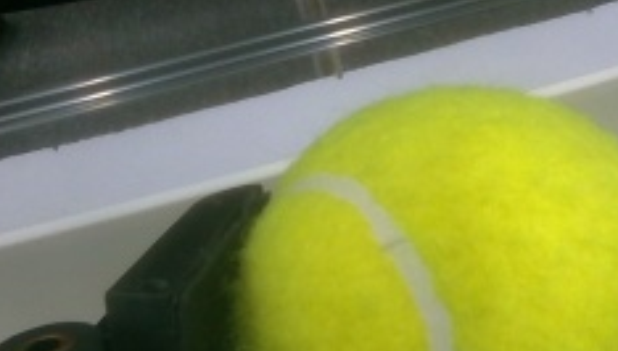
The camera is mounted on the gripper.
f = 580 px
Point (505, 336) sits 61 mm from the camera.
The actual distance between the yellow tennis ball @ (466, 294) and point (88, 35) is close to 1349 mm.
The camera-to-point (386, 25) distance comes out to 1172 mm.
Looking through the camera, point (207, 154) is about 249 mm away.
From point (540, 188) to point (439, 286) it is 17 mm.
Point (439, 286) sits 63 mm from the camera.
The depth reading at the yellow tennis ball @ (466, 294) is 62 mm.
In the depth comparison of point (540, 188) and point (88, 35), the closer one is point (540, 188).
